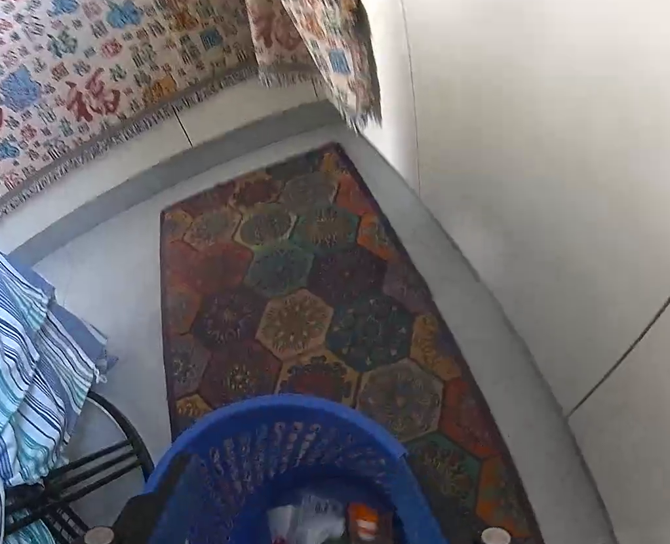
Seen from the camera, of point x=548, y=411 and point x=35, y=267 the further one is point x=35, y=267.
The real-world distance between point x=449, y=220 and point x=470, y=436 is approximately 29.4 cm.
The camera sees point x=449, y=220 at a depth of 55.0 cm.
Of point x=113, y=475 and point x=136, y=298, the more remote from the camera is point x=136, y=298.
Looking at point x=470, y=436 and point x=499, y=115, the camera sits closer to point x=499, y=115.
